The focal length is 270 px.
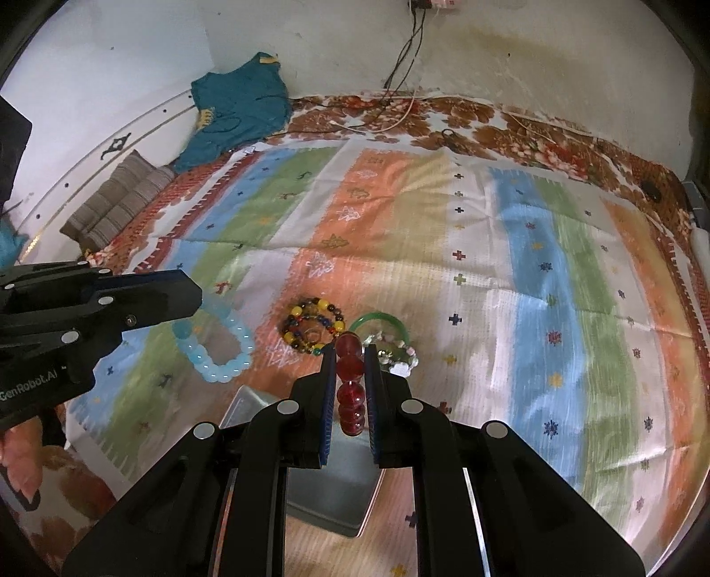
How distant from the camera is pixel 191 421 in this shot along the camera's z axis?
9.84 inches

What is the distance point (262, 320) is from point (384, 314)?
6.15 inches

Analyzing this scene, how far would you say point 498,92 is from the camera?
25.66 inches

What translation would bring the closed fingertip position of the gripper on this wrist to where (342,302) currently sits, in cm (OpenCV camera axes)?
(-1.7, -2.0, 22.8)

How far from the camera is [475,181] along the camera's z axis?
19.71 inches

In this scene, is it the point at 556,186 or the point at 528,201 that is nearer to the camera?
the point at 528,201

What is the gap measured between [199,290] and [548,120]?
3.473ft

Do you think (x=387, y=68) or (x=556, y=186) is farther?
(x=387, y=68)

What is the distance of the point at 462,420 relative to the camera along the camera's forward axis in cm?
23.7

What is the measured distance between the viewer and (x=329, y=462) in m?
0.23

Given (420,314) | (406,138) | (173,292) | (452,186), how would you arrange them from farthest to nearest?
(406,138)
(452,186)
(420,314)
(173,292)

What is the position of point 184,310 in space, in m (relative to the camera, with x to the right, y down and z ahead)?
(-0.078, 0.009, 0.107)

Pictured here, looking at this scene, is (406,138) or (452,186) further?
(406,138)

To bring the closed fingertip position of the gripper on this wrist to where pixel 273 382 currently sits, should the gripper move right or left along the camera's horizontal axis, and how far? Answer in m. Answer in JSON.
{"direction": "left", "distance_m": 0.094}

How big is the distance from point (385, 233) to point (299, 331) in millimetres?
206

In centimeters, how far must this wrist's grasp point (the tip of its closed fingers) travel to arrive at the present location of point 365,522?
13.9

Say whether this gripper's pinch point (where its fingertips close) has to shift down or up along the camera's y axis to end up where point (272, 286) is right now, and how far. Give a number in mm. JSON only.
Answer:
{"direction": "up", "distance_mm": 42}

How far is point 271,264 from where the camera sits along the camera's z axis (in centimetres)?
39.4

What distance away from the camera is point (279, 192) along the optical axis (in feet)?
1.74

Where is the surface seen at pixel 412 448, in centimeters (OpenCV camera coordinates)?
(1.6, 4.4, 6.6)

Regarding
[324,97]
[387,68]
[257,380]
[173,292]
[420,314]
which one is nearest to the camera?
[173,292]

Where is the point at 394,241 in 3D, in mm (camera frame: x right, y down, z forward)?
(61, -75, 410)

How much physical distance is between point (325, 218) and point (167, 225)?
40.2 centimetres

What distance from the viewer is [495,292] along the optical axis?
322 mm

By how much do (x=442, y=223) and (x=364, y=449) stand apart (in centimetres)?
35.5

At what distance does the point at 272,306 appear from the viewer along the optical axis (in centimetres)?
35.5

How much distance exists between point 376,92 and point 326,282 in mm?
854
